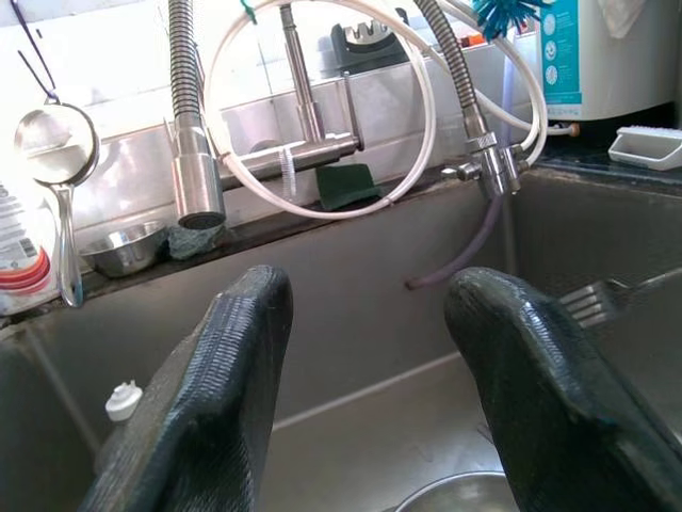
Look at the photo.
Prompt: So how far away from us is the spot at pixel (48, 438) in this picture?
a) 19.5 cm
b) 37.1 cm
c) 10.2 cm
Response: b)

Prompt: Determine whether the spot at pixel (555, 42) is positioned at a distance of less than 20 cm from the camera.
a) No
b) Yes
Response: a)

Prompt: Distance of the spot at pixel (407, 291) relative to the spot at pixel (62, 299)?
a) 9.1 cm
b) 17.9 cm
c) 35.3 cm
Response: c)

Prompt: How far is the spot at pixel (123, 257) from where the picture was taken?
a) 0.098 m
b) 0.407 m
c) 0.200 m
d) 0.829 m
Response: b)

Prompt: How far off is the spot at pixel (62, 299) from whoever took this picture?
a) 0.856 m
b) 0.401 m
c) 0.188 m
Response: b)

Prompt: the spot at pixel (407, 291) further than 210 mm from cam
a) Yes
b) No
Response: a)

